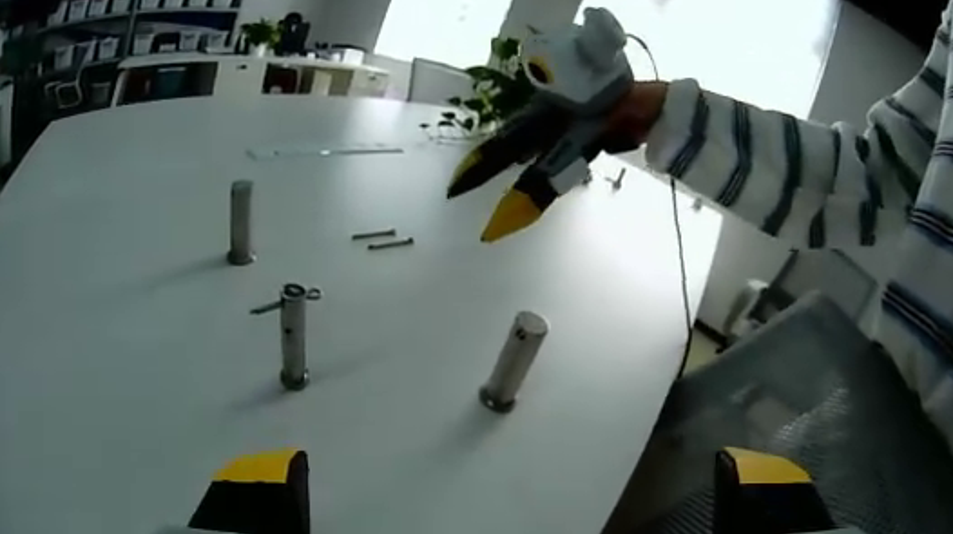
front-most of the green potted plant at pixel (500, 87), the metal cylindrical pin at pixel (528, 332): the metal cylindrical pin
